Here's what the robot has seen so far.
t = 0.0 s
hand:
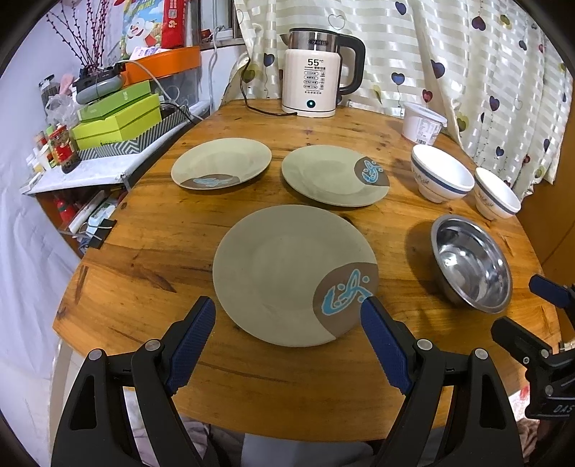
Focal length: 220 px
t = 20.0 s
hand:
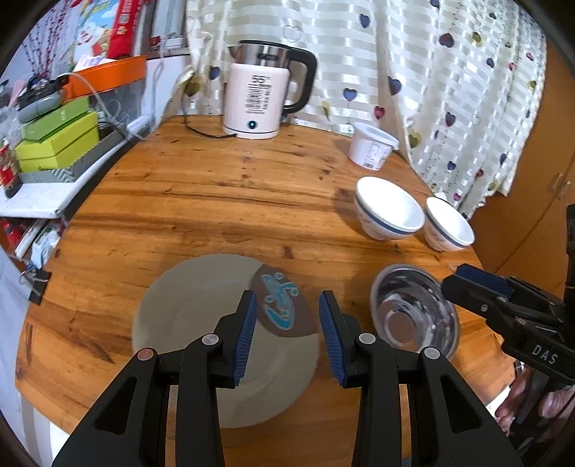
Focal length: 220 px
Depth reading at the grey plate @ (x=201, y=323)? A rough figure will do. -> 7 inches.
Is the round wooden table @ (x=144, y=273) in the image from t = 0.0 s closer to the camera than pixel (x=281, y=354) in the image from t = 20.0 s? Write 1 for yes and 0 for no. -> 0
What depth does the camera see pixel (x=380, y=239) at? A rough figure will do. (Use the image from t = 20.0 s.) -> 12 inches.
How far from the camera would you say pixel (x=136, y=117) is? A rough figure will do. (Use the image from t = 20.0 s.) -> 20 inches.
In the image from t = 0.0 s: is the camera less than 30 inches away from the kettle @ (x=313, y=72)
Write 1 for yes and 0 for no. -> 1
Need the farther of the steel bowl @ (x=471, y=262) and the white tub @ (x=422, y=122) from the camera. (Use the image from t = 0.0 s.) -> The white tub.
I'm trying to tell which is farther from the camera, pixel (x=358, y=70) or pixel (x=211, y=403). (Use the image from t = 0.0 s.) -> Pixel (x=358, y=70).
